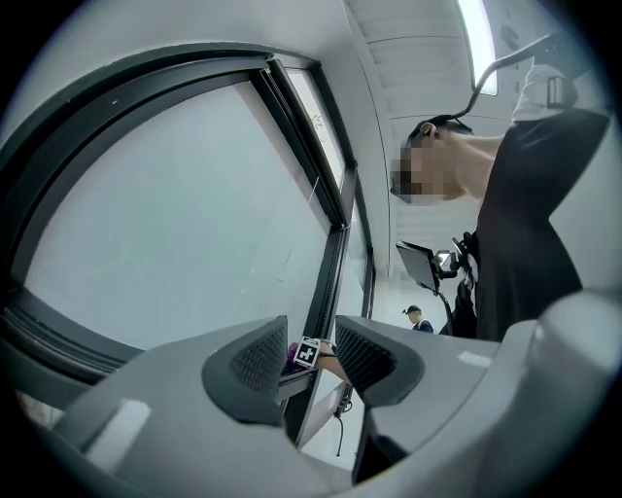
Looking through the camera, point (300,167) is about 59.9 centimetres away.
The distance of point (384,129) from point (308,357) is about 178.5 centimetres.
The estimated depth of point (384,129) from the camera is 109.4 centimetres.
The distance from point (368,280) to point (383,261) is 66.4 centimetres.
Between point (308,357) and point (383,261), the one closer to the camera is point (308,357).
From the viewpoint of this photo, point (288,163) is 52.8 centimetres away.
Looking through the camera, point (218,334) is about 7.1 centimetres away.
